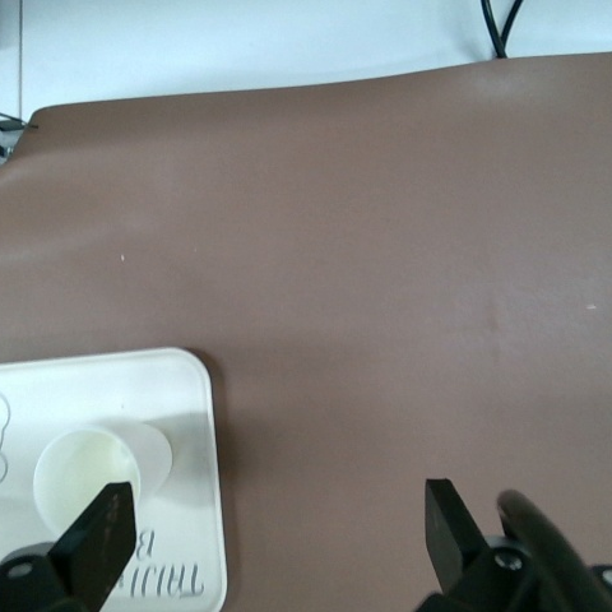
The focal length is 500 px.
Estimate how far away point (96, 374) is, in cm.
41.4
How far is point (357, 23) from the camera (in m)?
0.422
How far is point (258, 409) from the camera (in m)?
0.401
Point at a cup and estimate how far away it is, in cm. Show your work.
Pixel: (88, 458)
Edge pixels: (33, 495), (169, 443)
Size in pixels = √((169 - 33)² + (495 - 443)²) = 146 px
Actual size ≈ 10.2 cm
Depth = focal length × actual size / size in pixels = 500 × 10.2 / 146 = 34.9 cm
